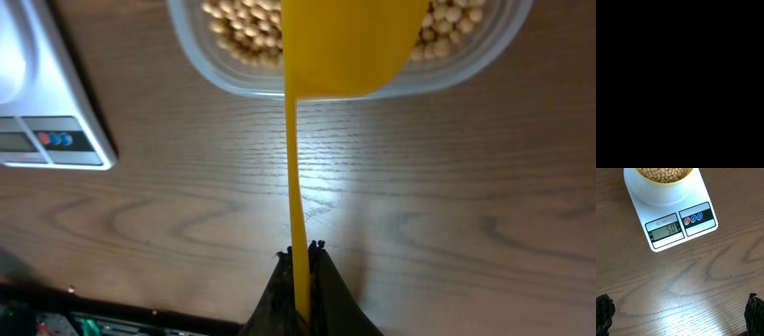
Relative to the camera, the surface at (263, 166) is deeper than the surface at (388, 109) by 5.1 centimetres.
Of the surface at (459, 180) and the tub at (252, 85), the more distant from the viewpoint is the surface at (459, 180).
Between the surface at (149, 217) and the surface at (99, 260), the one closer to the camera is the surface at (149, 217).
